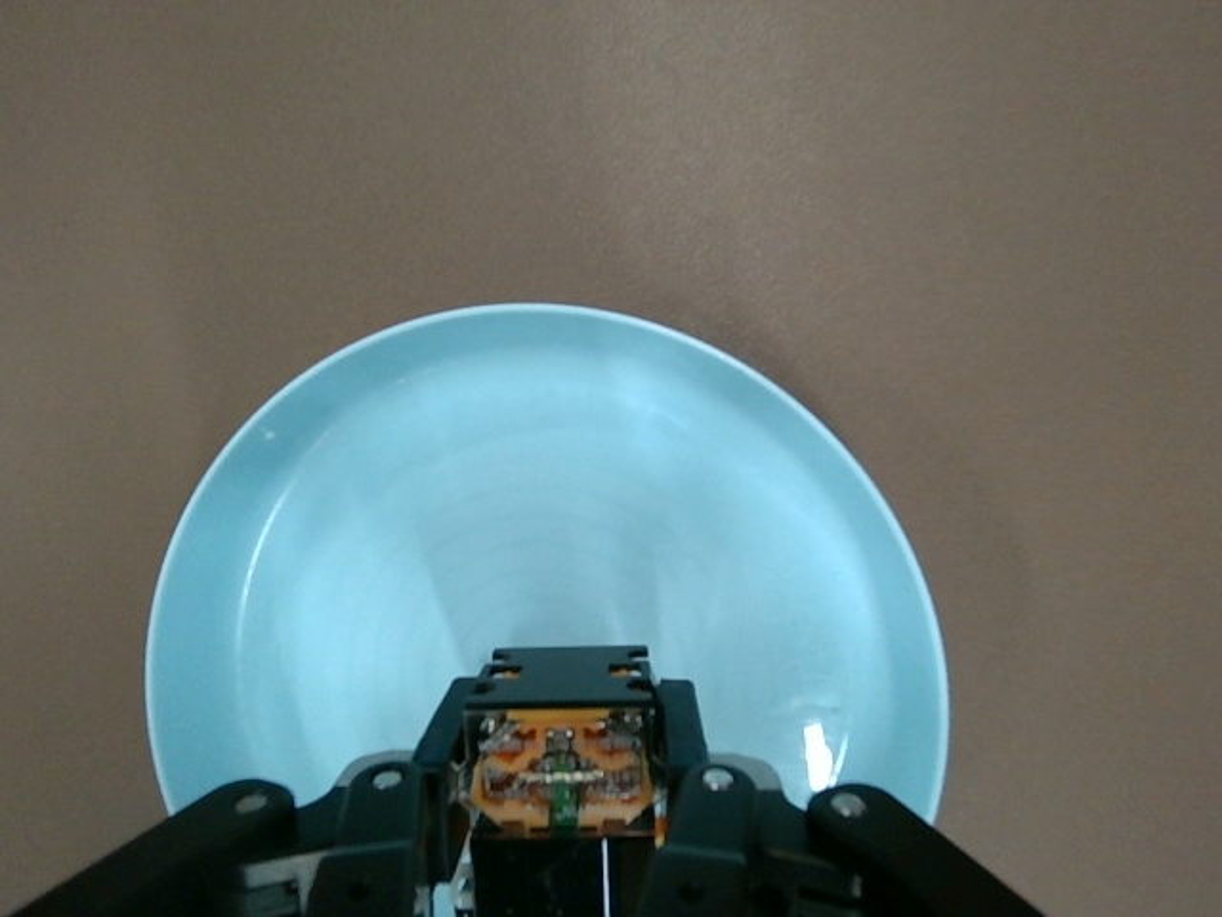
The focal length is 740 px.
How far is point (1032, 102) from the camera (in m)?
0.169
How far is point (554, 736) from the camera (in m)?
0.133
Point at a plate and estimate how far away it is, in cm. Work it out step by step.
Pixel: (485, 478)
Edge pixels: (167, 555), (916, 563)
Size in pixels = √((916 − 167)² + (563 − 555)²) = 749 px
Actual size ≈ 17.2 cm
Depth = focal length × actual size ÷ size in pixels = 740 × 17.2 ÷ 749 = 17.0 cm
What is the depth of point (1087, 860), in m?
0.182
